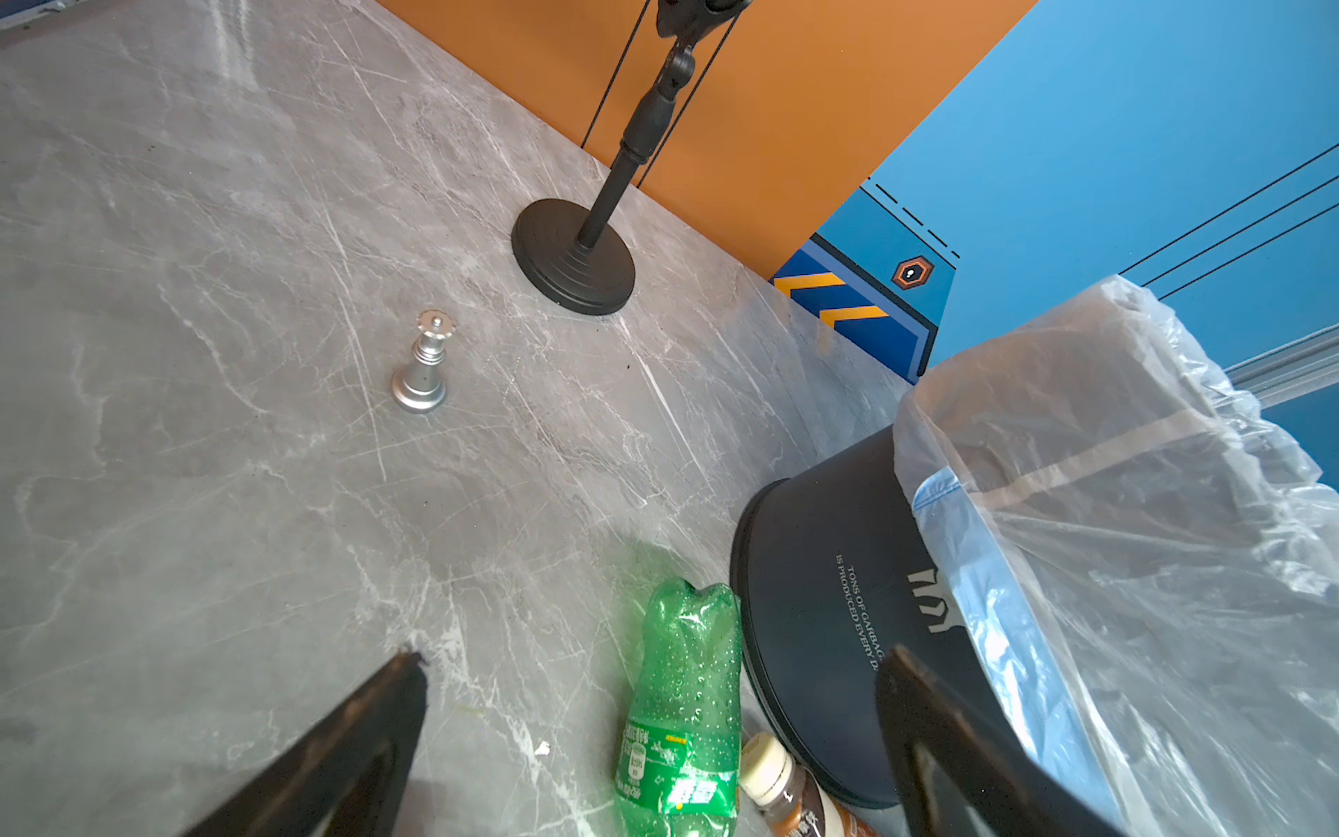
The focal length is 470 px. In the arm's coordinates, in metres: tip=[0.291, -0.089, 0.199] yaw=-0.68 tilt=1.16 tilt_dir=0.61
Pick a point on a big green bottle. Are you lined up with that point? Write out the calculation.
Big green bottle: pixel (681, 716)
Spot straight below the gripper: (436, 732)
Offset right in the image ≈ 0.103 m
Offset up in the image ≈ 0.005 m
Image right, in the arm's axes = (cos(yaw), sin(yaw)) = (cos(-0.68), sin(-0.68)) = (0.778, -0.629)
Image up, in the arm's axes = (-sin(yaw), cos(yaw)) = (0.629, 0.778)
Move = offset right · image right + offset up · image up = 0.103 · (0.778, -0.629) + 0.005 · (0.629, 0.778) = (0.083, -0.061) m
New position = tip + move = (0.291, -0.089) + (0.083, -0.061) = (0.374, -0.150) m
Length of the move = √(0.083² + (-0.061)²) = 0.103 m
Lined up (within 0.02 m)? 0.103 ≥ 0.02, so no
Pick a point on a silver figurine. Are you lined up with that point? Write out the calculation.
Silver figurine: pixel (423, 371)
Spot straight below the gripper: (436, 732)
Offset right in the image ≈ -0.053 m
Offset up in the image ≈ 0.160 m
Image right, in the arm's axes = (cos(yaw), sin(yaw)) = (cos(-0.68), sin(-0.68)) = (0.778, -0.629)
Image up, in the arm's axes = (-sin(yaw), cos(yaw)) = (0.629, 0.778)
Move = offset right · image right + offset up · image up = -0.053 · (0.778, -0.629) + 0.160 · (0.629, 0.778) = (0.059, 0.158) m
New position = tip + move = (0.291, -0.089) + (0.059, 0.158) = (0.350, 0.069) m
Length of the move = √(0.059² + 0.158²) = 0.169 m
Lined up (within 0.02 m)? 0.169 ≥ 0.02, so no
